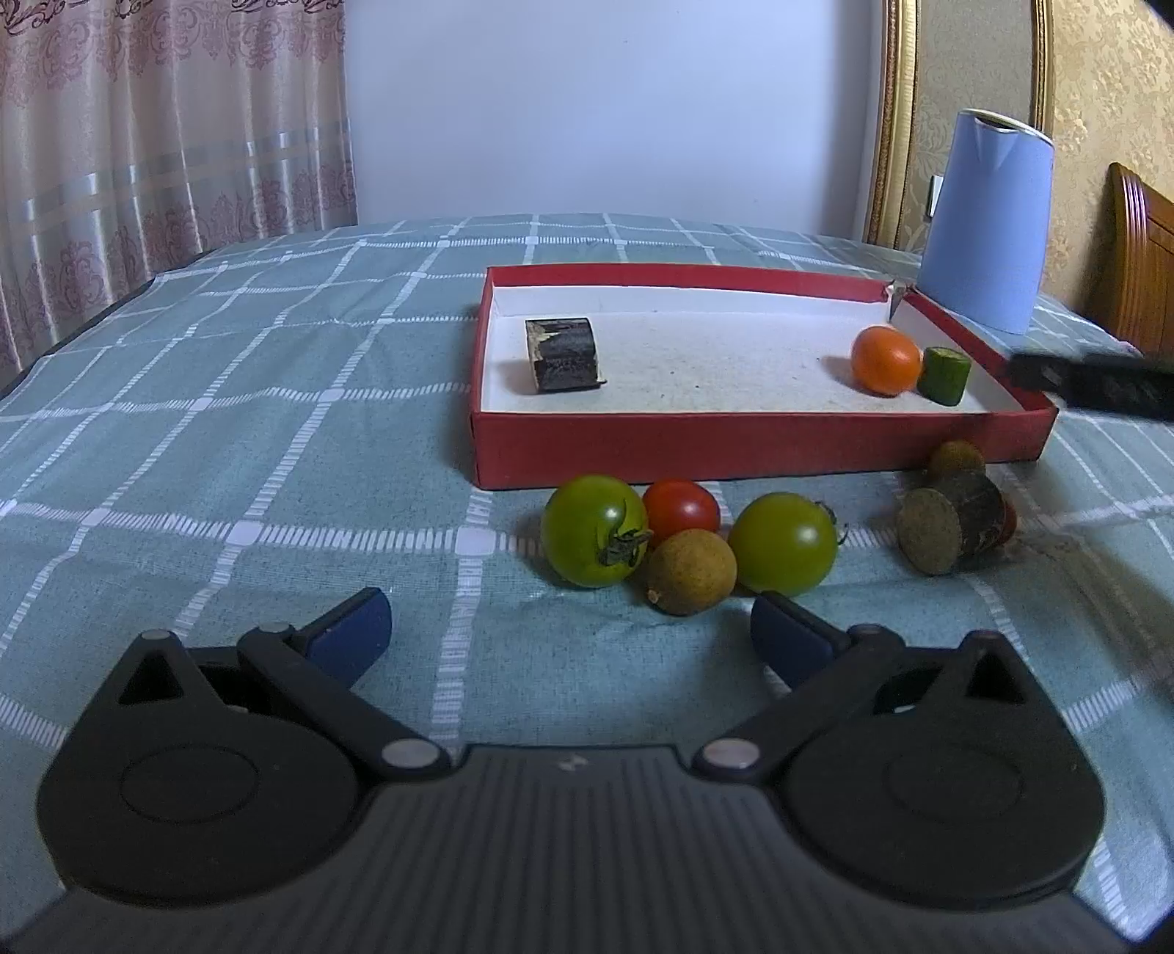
Using depth, how far is the green tomato at (596, 531) from the yellowish fruit at (690, 571)?
a) 13mm b) 29mm
b
Ranking the yellowish fruit at (690, 571) and the orange by distance from the camera, which comes out farther?
a) the yellowish fruit b) the orange
b
What does the green tomato at (596, 531) measure across?
a) 52mm b) 32mm
b
please estimate depth for the green tomato at (596, 531)
a) 97mm b) 246mm c) 154mm
c
How wide is the yellowish fruit at (690, 571), for grasping purposes?
a) 28mm b) 60mm
a
